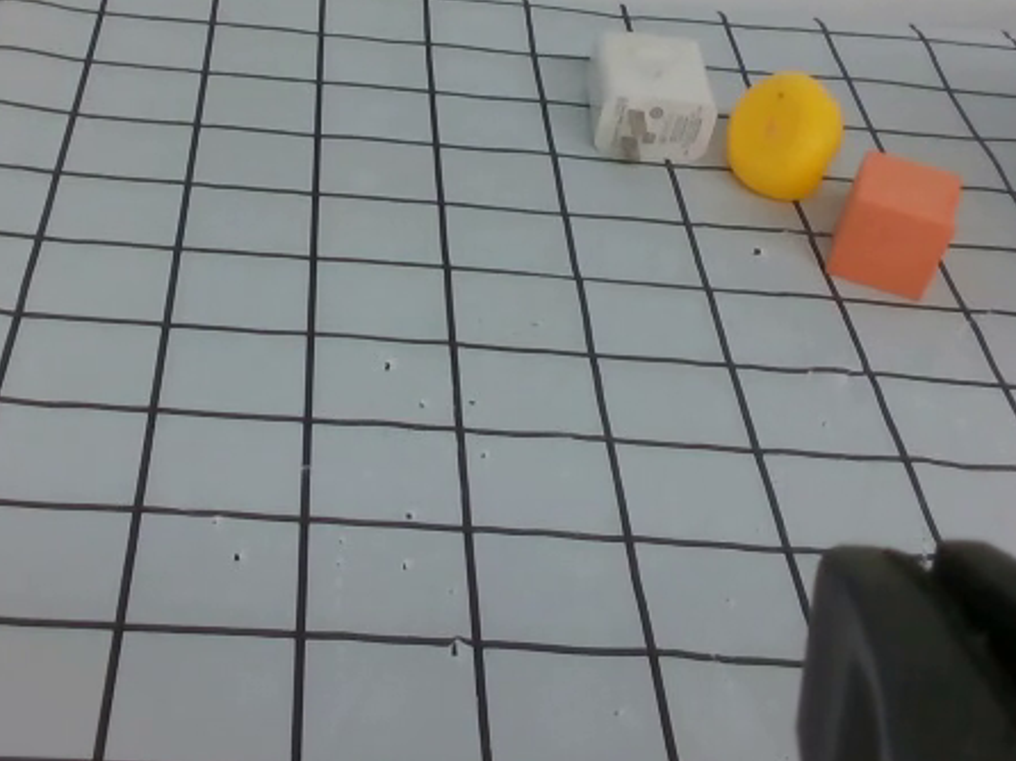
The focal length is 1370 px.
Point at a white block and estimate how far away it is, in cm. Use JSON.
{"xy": [650, 96], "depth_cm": 55.4}
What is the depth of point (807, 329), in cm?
49.4
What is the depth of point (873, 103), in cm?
62.6
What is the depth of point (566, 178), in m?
0.55
